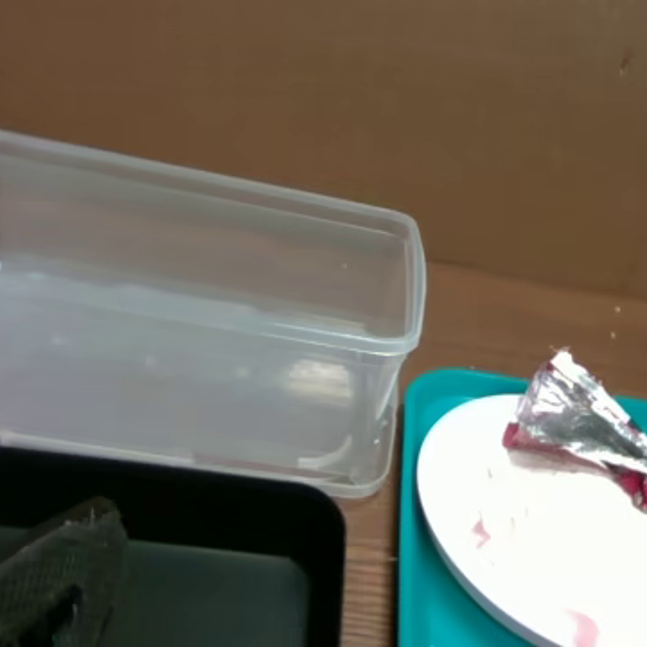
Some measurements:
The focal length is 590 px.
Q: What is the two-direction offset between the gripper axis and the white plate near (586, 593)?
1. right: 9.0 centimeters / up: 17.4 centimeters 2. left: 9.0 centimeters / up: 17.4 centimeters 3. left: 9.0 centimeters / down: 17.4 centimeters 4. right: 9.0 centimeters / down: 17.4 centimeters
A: 4
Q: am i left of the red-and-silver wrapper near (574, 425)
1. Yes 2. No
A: 1
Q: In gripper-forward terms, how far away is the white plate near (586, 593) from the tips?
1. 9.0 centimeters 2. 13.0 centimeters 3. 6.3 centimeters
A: 2
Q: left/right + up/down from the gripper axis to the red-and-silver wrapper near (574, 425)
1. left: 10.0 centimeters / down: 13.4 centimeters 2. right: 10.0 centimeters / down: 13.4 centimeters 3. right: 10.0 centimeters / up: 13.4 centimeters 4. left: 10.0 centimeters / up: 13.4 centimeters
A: 2
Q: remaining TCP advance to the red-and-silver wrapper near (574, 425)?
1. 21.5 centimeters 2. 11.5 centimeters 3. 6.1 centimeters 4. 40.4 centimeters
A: 1
